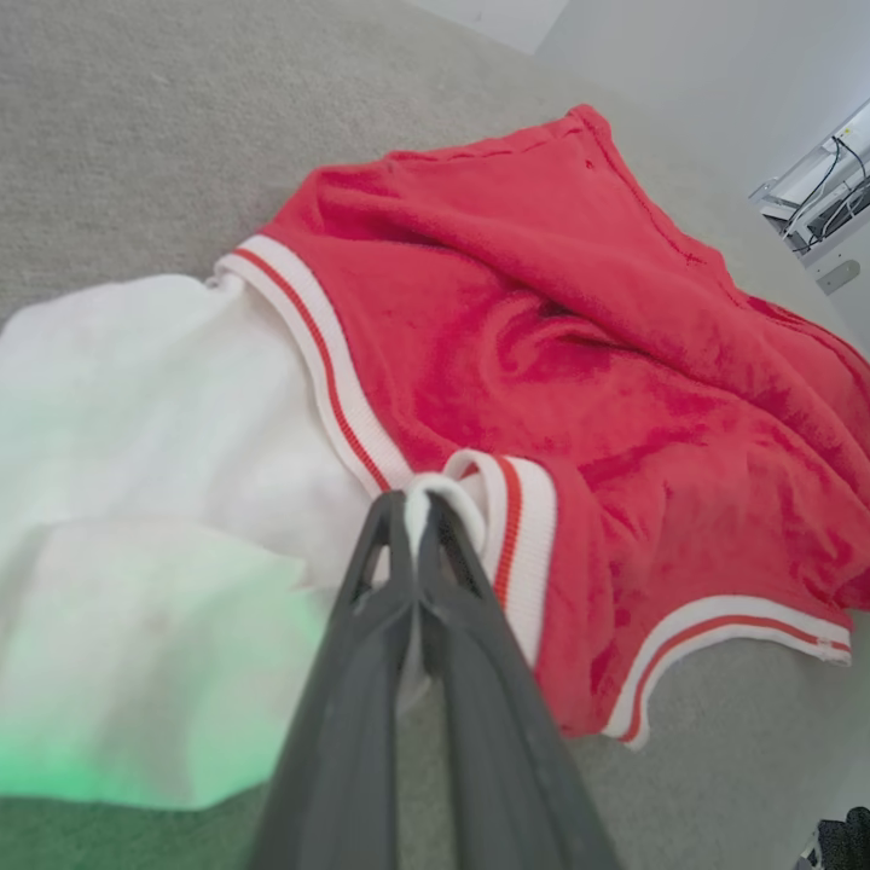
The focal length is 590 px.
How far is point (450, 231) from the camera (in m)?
0.18
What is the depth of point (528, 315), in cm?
19.9
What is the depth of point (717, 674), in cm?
19.2
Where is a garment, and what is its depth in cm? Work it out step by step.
Location: (522, 328)
Opposite edges: (393, 154), (802, 650)
Size in the image = √((802 − 393)² + (650 − 154)²) = 643 px
True size ≈ 23.5 cm
Depth = focal length × true size ÷ size in the image = 590 × 23.5 ÷ 643 = 21.6 cm
